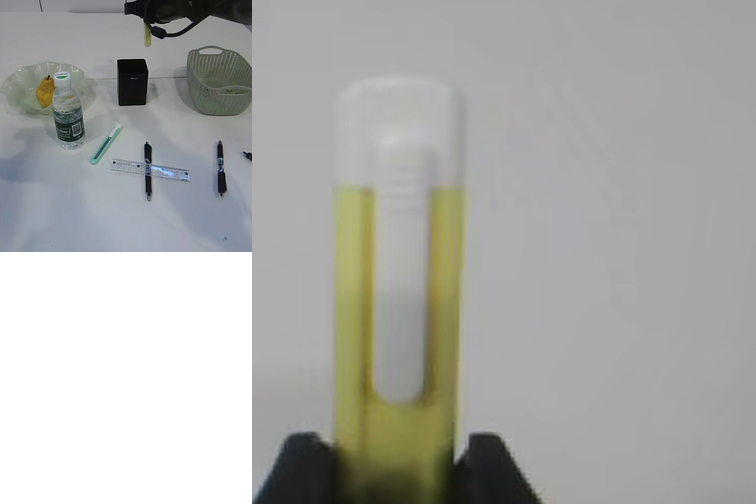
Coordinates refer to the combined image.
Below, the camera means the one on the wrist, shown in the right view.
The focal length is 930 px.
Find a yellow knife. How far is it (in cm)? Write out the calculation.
Pixel: (393, 417)
Edge pixels: (334, 417), (456, 417)
Apparent size = 456 - 334 = 122 px
Physical size ≈ 1.4 cm
Depth = focal length * physical size / apparent size = 930 * 1.4 / 122 = 10.7 cm
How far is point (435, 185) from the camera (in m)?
0.107
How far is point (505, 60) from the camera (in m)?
0.598
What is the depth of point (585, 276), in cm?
46.0
